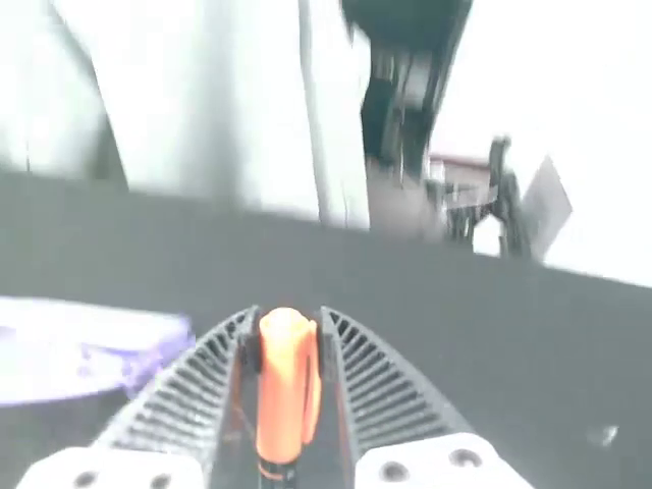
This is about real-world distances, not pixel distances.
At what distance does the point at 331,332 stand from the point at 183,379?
3.8 centimetres

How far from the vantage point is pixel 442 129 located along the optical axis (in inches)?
61.09

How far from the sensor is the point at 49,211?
44.0 cm

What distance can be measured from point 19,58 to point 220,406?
1.940ft

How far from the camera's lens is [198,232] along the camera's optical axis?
43.4 cm

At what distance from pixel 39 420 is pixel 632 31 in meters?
1.269

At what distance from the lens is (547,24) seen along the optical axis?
117.6 centimetres

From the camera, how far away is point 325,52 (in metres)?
0.484

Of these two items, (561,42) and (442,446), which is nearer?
(442,446)

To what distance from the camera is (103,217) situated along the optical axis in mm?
439

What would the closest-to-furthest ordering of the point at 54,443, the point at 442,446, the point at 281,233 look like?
the point at 442,446 < the point at 54,443 < the point at 281,233

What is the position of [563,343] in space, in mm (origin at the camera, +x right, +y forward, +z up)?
(189, 378, -81)

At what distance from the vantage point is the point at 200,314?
1.226ft

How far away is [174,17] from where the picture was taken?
47.3cm

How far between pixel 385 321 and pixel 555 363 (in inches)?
5.39

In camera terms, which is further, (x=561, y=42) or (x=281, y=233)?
(x=561, y=42)

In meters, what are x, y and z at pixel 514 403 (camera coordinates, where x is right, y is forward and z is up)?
(0.134, 0.340, -0.117)

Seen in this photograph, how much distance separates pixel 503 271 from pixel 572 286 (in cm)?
6.1

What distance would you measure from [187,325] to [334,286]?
0.410 ft

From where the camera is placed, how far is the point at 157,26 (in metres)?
0.481

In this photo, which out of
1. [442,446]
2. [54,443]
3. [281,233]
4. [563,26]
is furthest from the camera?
[563,26]

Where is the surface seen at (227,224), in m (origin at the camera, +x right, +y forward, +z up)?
(-0.102, 0.443, 0.020)

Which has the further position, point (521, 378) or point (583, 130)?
point (583, 130)
